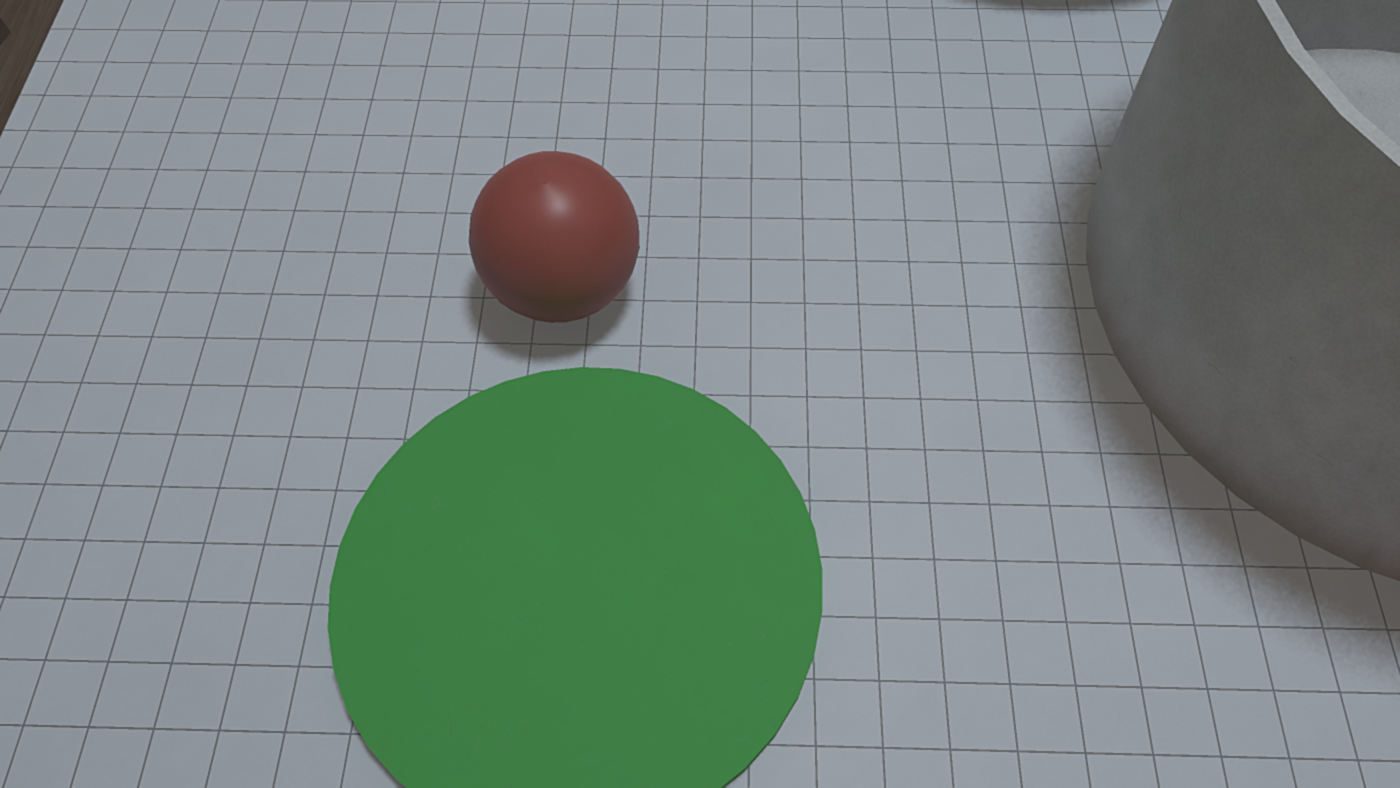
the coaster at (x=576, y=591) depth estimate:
22.7 cm
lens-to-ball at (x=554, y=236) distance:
23.4 cm
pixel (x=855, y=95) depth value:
30.3 cm
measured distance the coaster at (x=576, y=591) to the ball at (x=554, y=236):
7.6 cm
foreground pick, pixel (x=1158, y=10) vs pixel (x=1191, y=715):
pixel (x=1191, y=715)
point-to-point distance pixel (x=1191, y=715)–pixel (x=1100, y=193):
12.6 cm
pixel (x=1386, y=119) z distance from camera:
29.1 cm
